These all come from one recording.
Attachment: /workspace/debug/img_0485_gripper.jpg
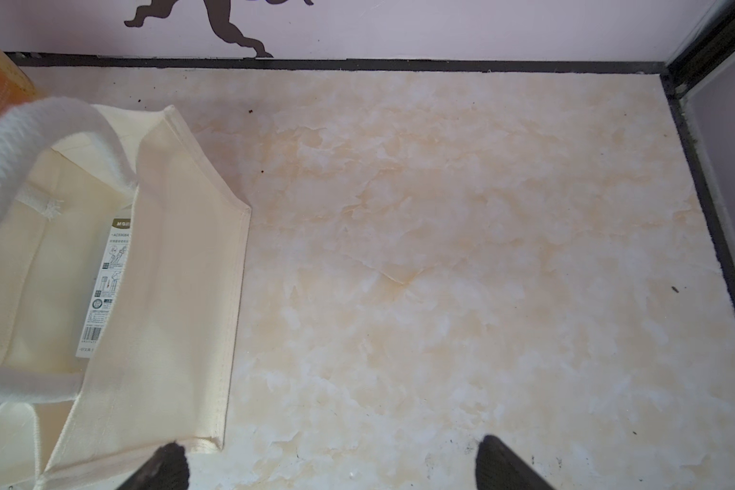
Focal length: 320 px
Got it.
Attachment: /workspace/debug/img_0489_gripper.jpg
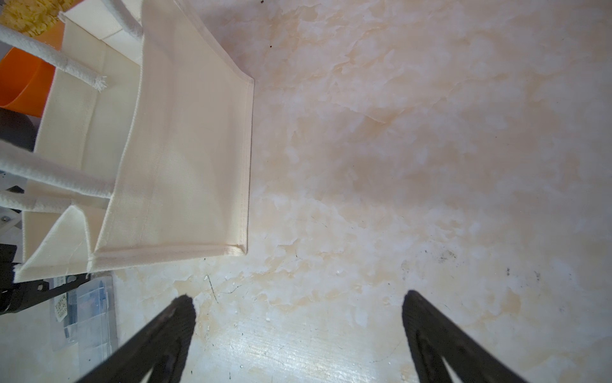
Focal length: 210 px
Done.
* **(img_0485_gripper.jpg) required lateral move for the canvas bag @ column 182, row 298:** left
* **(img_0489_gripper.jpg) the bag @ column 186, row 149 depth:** 20.0 cm
